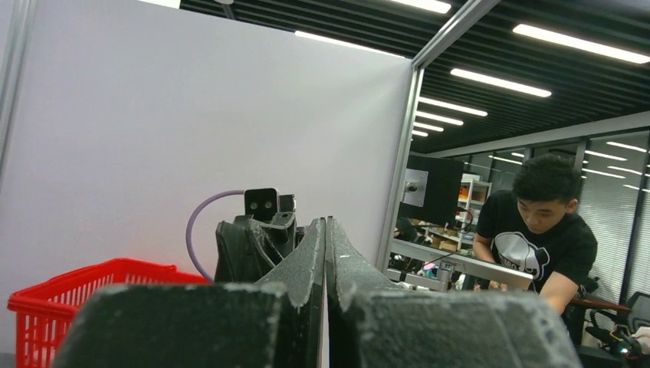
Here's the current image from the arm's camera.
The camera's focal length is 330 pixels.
<question>how much behind pixel (447, 277) is pixel (563, 126)
Measure in mm.</question>
<answer>3534</answer>
<question>ok so pixel (569, 228) and pixel (218, 179), which one is further away from the camera in this shot</question>
<answer>pixel (569, 228)</answer>
<question>In this photo, does pixel (247, 62) lie less than 600 mm from the point the shot was taken from? Return a boolean.</question>
<answer>False</answer>
<question>For pixel (180, 332) and pixel (154, 251), which is farther from the camera?</question>
<answer>pixel (154, 251)</answer>
